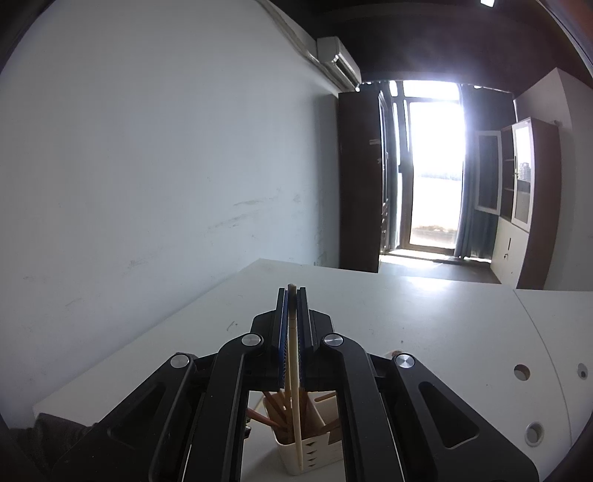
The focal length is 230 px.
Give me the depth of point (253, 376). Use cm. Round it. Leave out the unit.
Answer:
7
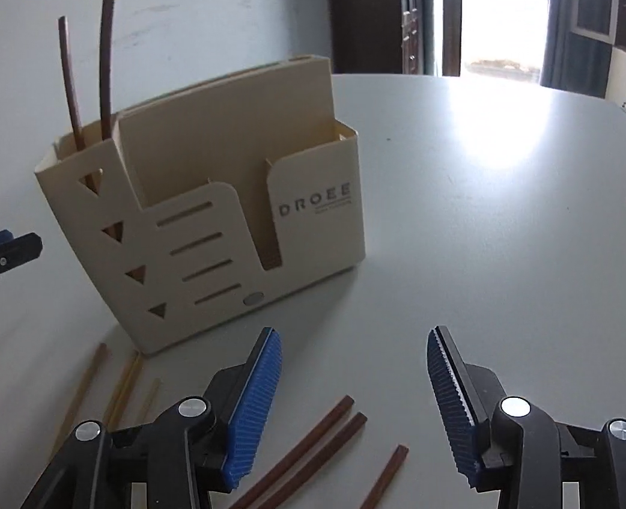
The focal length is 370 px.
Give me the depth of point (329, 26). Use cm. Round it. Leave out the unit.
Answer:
191
